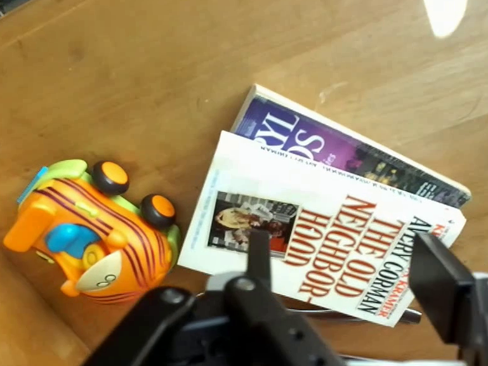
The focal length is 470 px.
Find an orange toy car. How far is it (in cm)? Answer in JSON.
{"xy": [111, 240], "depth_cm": 31.9}
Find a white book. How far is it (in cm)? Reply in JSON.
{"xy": [342, 221], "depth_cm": 32.3}
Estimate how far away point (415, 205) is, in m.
0.316
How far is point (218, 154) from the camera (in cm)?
30.2
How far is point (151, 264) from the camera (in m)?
0.339
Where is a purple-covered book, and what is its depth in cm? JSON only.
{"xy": [277, 122], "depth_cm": 30.3}
